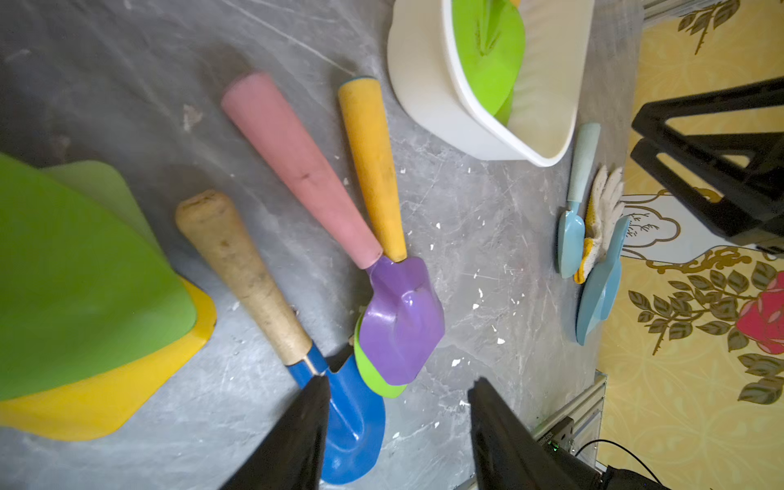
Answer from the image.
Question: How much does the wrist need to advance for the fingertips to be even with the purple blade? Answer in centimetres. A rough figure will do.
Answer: Roughly 7cm.

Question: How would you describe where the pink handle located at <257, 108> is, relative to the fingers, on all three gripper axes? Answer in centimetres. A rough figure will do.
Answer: Left: 6cm / up: 8cm / forward: 7cm.

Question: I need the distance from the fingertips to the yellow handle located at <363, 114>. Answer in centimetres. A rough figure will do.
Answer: Roughly 13cm.

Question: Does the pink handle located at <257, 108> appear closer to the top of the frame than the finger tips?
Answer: Yes.

